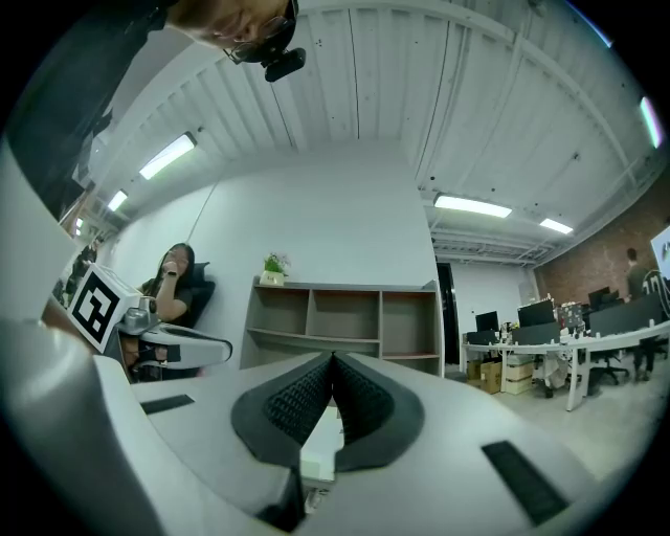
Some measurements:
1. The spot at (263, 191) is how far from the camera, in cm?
I'd say 122.5 centimetres.
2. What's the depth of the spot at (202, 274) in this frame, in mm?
852 millimetres, roughly.
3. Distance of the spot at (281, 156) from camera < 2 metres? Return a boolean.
true
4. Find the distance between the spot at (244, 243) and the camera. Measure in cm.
Depth: 102.5 centimetres.
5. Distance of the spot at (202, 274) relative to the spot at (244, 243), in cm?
~35.6 centimetres
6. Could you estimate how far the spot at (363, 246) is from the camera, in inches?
I'd estimate 36.0 inches.
